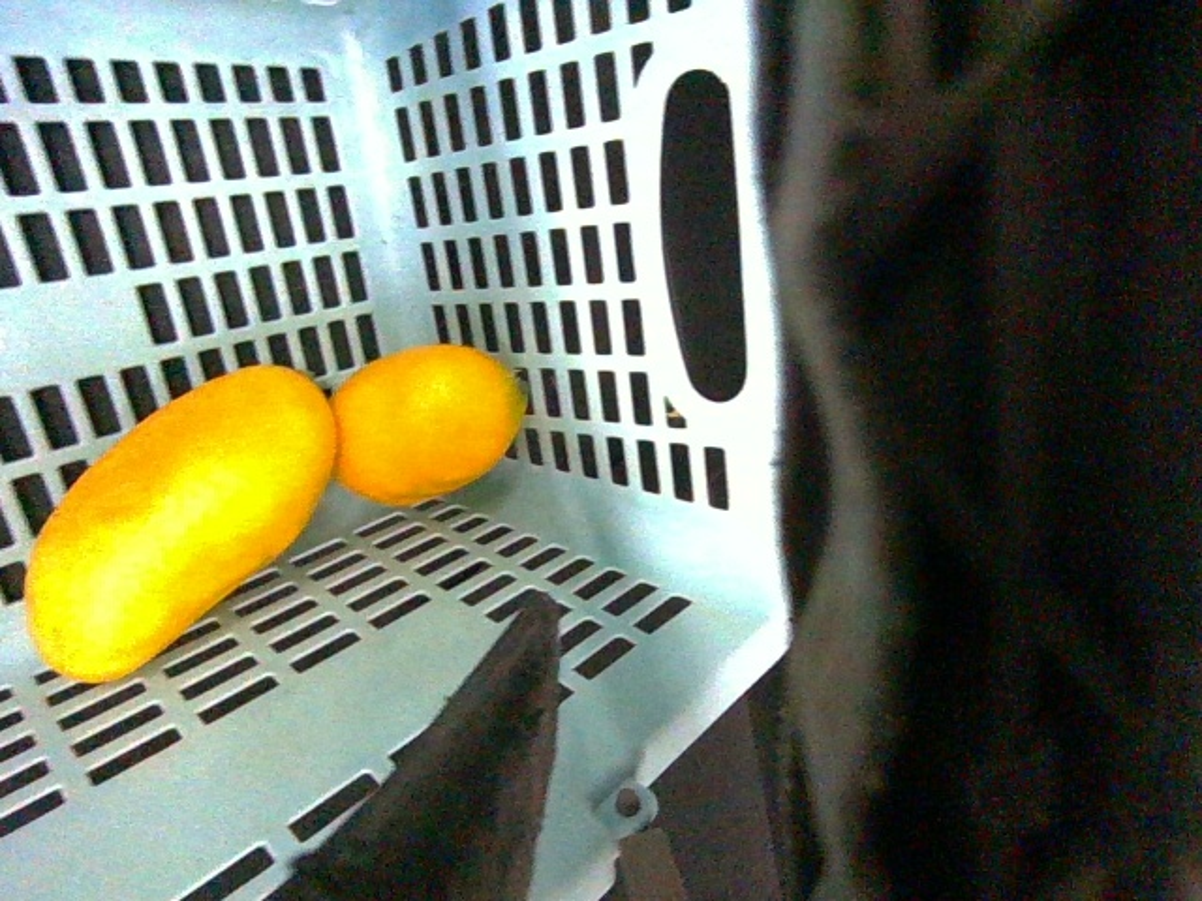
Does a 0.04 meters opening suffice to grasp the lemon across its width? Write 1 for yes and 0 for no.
0

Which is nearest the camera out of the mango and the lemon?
The mango is nearer the lens.

